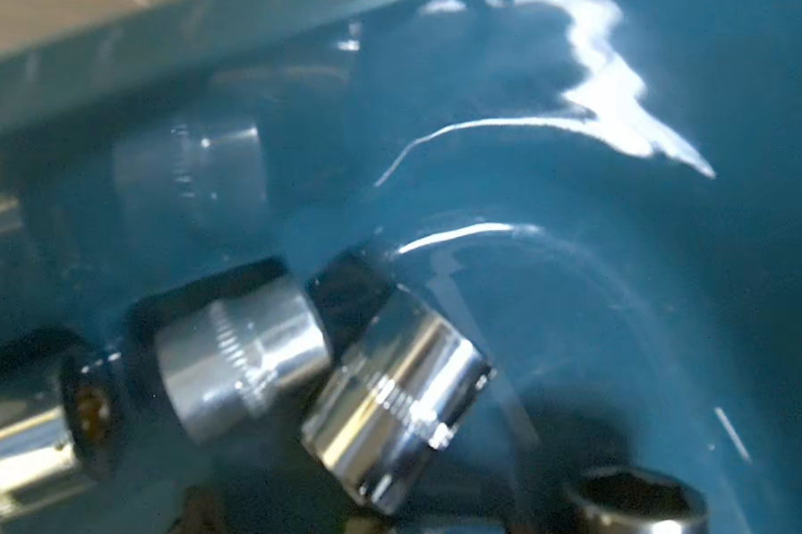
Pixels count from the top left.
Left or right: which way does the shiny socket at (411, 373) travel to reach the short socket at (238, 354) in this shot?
left
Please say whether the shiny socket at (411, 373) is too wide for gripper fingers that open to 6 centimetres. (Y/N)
N
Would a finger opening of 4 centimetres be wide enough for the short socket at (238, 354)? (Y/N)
Y
